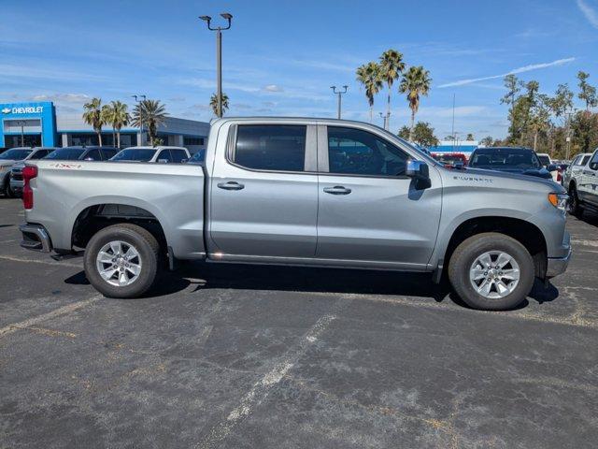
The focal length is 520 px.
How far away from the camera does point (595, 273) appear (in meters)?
7.39

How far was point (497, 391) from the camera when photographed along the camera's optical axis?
376 centimetres

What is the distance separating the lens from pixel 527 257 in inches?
212

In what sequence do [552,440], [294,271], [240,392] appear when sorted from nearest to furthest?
[552,440] < [240,392] < [294,271]

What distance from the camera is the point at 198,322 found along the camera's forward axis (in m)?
5.14

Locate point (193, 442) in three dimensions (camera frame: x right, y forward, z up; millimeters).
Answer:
(-618, 3076, -1282)

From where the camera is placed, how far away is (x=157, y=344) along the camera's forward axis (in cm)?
456

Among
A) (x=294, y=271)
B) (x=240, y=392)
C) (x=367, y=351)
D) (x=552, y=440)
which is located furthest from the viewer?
(x=294, y=271)

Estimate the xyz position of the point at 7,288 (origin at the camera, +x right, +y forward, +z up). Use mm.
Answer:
(-3518, 6309, -771)

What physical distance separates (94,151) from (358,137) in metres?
15.8

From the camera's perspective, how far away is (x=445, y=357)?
14.2 ft

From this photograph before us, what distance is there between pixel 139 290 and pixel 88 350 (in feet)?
4.70

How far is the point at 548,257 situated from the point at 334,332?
242 cm

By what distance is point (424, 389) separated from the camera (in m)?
3.76

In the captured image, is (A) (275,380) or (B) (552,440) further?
(A) (275,380)

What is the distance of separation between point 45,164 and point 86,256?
111cm

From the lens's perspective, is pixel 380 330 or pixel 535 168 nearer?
pixel 380 330

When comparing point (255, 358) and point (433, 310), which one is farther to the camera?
point (433, 310)

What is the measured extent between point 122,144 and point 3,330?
225 feet

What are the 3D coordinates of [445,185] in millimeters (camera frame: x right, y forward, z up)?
(1504, 5387, 399)

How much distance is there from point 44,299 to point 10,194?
47.2 feet

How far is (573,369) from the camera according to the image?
4145mm

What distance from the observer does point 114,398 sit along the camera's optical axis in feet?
11.8
